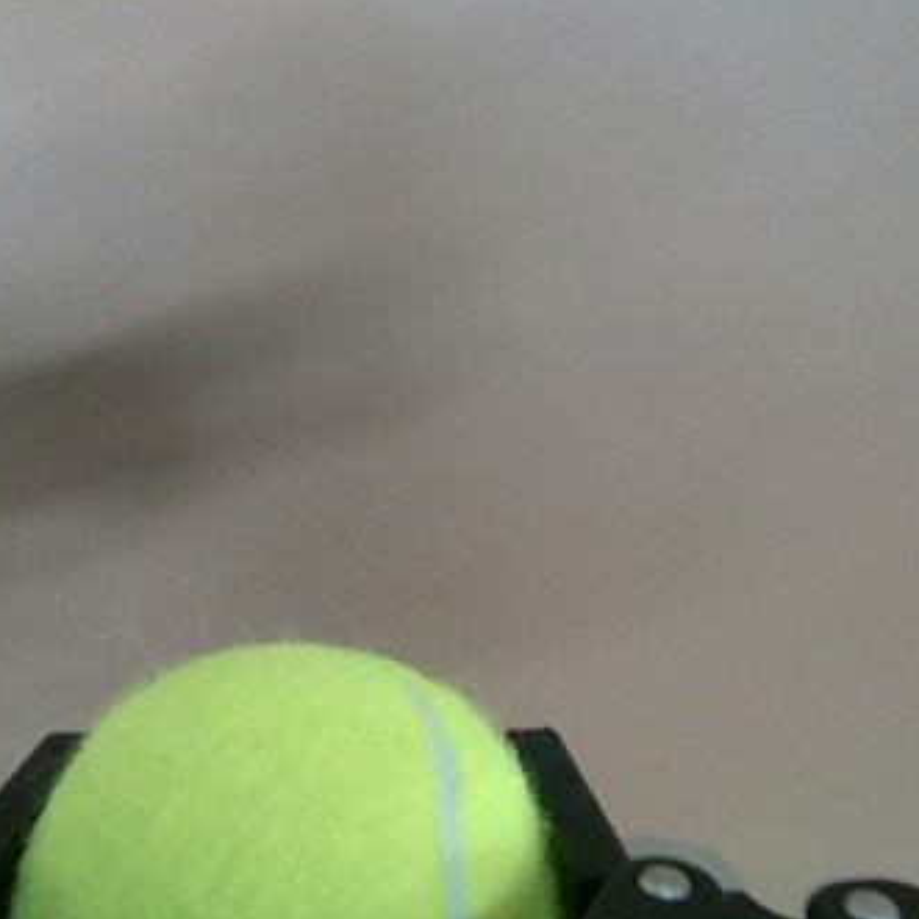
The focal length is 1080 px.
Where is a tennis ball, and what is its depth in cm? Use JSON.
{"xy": [279, 842], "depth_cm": 11.0}
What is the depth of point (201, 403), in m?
0.475
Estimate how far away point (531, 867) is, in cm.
11.8
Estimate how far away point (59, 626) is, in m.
0.531
